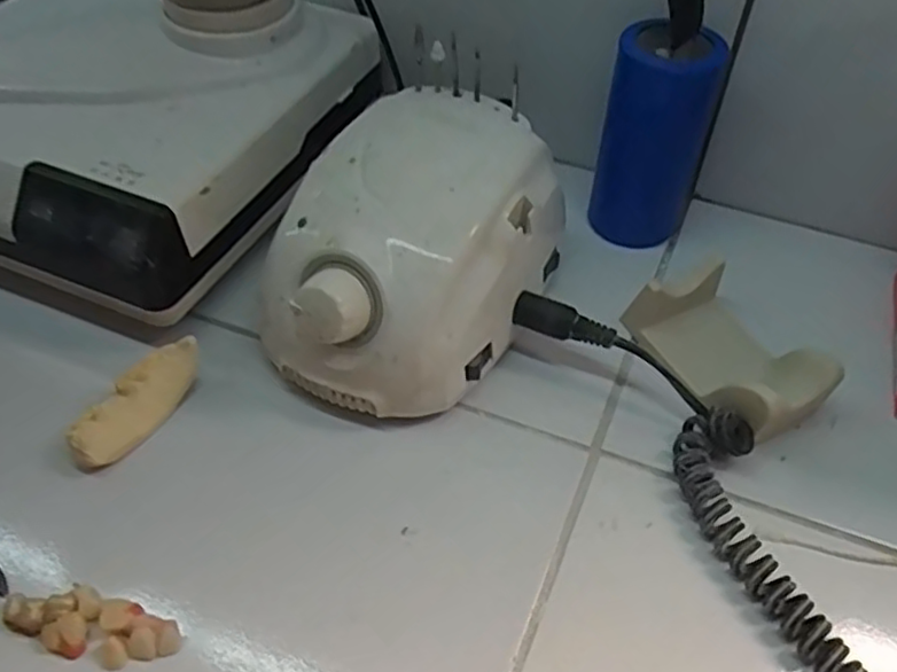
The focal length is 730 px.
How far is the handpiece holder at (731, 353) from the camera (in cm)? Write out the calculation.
Endpoints: (649, 282), (805, 418)
Real size ≈ 9.4 cm
Size in the image = √((805 - 649)² + (418 - 282)²) = 207 px
Depth = focal length · real size / size in the image = 730 · 9.4 / 207 = 33.1 cm
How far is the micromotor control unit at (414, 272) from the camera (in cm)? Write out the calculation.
Endpoints: (412, 87), (412, 418)
Real size ≈ 14.8 cm
Size in the image = 418 - 87 = 331 px
Depth = focal length · real size / size in the image = 730 · 14.8 / 331 = 32.6 cm
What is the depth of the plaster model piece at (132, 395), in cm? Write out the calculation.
Endpoints: (197, 341), (75, 463)
Real size ≈ 7.4 cm
Size in the image = √((197 - 75)² + (463 - 341)²) = 173 px
Depth = focal length · real size / size in the image = 730 · 7.4 / 173 = 31.2 cm
